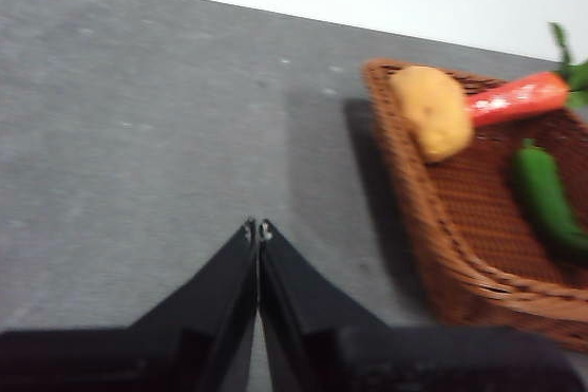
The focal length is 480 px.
the carrot at [519, 96] side relative to gripper (left/right) - Right.
fingertip approach distance the carrot at [519, 96] - 12 inches.
